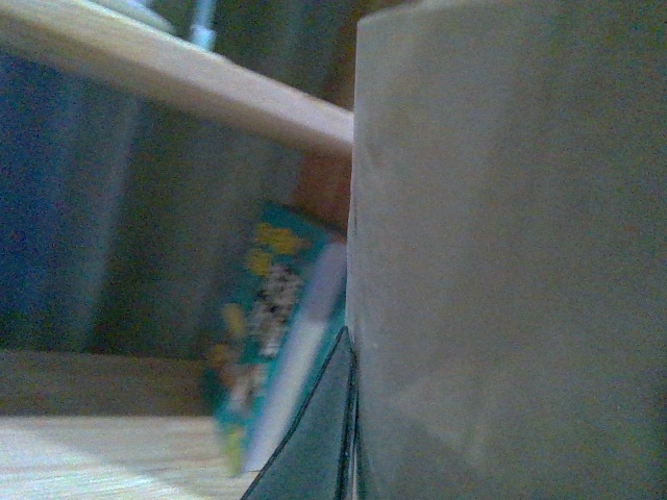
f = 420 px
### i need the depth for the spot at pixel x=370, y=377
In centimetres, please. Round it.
8 centimetres

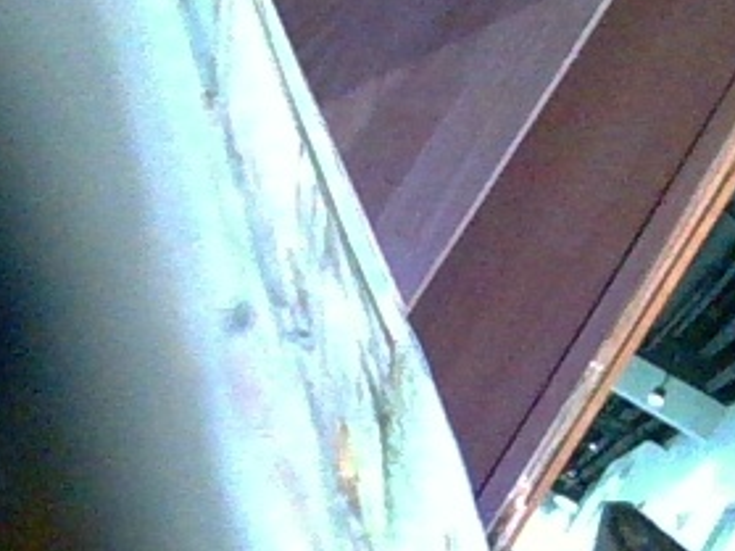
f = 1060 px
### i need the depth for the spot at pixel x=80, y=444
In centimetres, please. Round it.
9 centimetres

